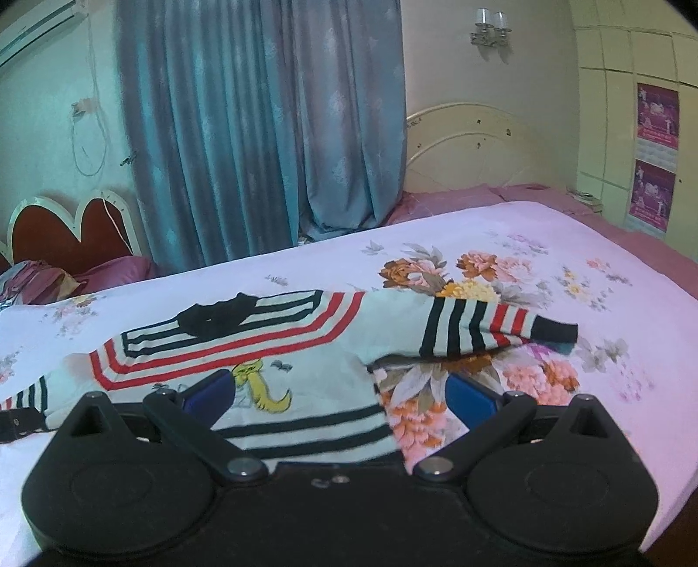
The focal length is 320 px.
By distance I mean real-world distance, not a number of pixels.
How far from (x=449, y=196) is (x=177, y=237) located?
1.547m

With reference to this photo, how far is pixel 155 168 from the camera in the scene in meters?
1.368

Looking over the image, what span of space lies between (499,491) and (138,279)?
178.3 centimetres

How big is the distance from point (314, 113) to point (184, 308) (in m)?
1.243

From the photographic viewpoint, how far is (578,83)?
166.5cm

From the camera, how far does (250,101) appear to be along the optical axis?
4.465 ft

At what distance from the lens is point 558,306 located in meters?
0.470

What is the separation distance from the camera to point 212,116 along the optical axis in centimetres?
133.6

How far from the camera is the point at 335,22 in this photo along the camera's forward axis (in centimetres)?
118.5

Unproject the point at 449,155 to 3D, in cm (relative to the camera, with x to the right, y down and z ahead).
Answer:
(63.3, -84.4, 174.4)

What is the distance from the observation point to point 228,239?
165.5 cm

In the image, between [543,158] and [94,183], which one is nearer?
[94,183]

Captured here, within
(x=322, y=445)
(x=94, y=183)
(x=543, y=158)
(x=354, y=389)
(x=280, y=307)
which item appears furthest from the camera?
(x=543, y=158)

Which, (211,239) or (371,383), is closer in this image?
(371,383)

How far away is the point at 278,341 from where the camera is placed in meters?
0.478

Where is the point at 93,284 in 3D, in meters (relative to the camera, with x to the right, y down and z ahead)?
(-1.346, -0.067, 1.370)

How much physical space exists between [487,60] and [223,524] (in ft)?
7.613

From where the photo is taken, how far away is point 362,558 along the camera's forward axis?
3.5cm

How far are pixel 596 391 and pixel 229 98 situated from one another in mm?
1725

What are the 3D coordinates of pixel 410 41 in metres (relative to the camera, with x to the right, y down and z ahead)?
(0.376, -1.432, 1.378)

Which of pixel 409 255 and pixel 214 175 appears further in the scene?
pixel 214 175

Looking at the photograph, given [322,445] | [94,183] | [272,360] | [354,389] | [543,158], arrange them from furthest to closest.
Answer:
[543,158]
[94,183]
[272,360]
[354,389]
[322,445]

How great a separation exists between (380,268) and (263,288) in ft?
0.761
